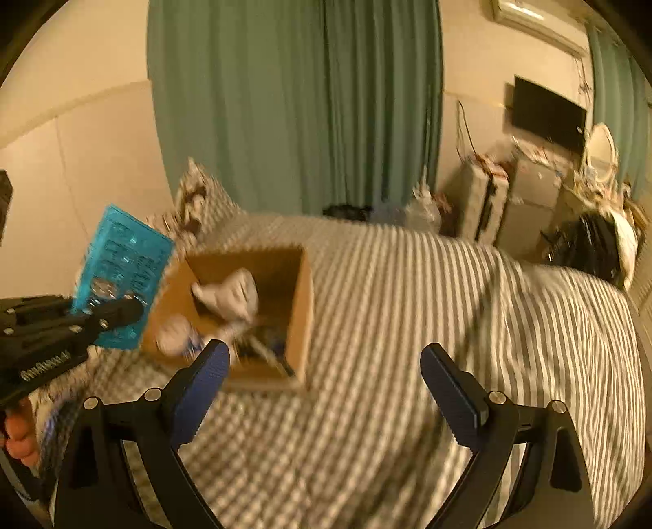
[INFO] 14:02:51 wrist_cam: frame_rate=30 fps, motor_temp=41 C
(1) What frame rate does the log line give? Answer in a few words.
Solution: 30 fps
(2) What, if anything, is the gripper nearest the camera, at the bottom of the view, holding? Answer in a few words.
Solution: Nothing, it's empty
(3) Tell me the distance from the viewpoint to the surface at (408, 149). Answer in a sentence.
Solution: The distance from the camera to the surface at (408, 149) is 186.3 centimeters.
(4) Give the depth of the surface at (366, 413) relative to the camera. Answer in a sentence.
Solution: Seen from the camera, the surface at (366, 413) lies at a depth of 28.0 centimeters.
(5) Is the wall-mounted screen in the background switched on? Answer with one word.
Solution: No
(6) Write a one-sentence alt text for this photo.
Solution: A bedroom seen from a gripper's camera, with an open cardboard box of items on a checked bed and green curtains behind.
